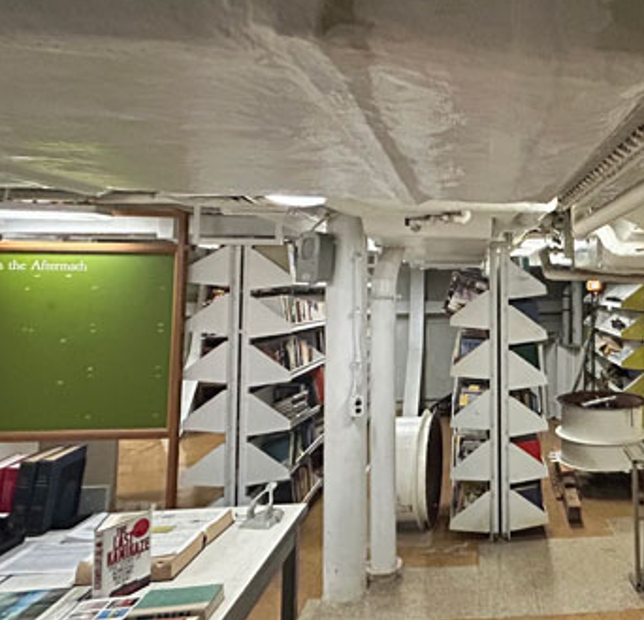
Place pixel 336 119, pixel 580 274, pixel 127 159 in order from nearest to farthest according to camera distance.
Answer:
pixel 336 119
pixel 127 159
pixel 580 274

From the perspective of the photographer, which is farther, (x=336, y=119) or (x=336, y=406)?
(x=336, y=406)

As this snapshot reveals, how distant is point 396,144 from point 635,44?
58cm

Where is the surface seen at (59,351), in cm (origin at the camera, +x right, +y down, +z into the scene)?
(-165, 24, 413)

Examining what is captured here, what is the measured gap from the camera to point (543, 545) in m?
4.32

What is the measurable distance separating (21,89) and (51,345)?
3.42 meters

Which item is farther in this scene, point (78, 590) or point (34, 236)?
point (34, 236)

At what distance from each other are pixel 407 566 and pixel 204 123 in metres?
3.73

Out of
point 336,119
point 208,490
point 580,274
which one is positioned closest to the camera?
point 336,119

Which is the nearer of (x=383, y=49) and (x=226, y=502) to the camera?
(x=383, y=49)

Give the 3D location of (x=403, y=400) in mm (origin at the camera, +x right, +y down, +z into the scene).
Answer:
(1346, 1400, 9603)

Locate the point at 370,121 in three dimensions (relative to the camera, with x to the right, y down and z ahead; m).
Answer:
(0.09, -0.36, 1.10)

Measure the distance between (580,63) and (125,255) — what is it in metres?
3.72

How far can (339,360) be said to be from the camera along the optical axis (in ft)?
12.0

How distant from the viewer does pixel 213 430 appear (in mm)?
4758

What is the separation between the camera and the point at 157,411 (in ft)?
13.5

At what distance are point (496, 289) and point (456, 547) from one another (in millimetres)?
1892

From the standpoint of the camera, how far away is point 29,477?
2.76 metres

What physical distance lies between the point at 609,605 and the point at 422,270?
668 centimetres

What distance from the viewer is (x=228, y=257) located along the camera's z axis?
4728 mm

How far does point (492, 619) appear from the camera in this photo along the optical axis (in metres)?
3.41

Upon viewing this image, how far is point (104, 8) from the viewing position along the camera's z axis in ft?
2.46

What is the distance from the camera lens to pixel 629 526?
4545 millimetres
